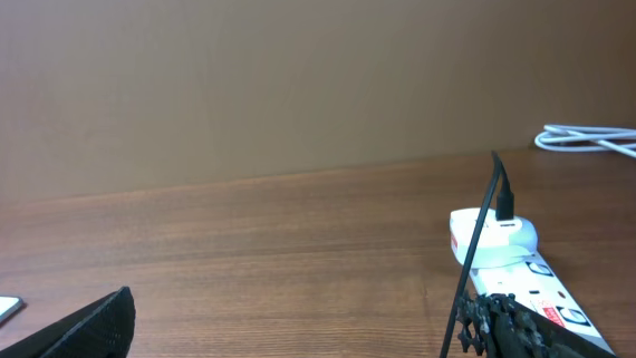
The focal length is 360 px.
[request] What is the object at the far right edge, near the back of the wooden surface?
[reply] A looped white cable
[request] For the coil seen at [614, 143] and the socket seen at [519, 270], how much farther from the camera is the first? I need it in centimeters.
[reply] approx. 23.1 cm
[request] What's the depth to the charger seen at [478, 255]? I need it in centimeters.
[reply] approx. 32.5 cm
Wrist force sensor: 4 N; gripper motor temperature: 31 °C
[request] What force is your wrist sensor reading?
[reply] My wrist force sensor reads 4 N.
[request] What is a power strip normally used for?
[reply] Powering several electrical devices
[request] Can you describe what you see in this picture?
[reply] A brown wooden surface in front of a plain wall holds a white power strip with a white charger and black cable plugged in, a looped white cable lies behind it, and dark gripper parts show at the bottom edge.
